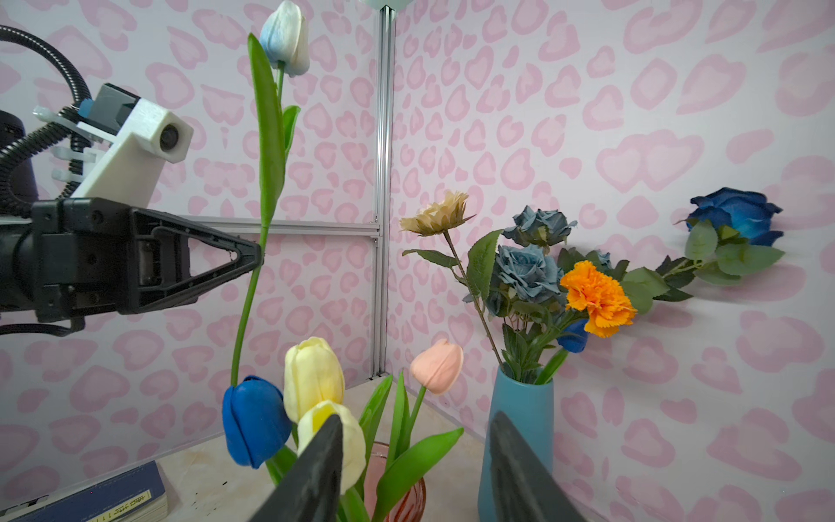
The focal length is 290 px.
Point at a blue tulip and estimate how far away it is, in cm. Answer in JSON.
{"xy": [256, 423], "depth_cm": 15.9}
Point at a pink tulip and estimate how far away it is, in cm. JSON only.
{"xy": [436, 366], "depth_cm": 23.7}
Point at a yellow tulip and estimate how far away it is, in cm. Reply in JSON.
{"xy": [314, 379], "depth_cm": 15.8}
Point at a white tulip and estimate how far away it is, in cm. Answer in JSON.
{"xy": [282, 38], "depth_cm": 20.6}
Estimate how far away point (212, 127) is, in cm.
59.2
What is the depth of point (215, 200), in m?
0.607
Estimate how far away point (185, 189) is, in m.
0.573
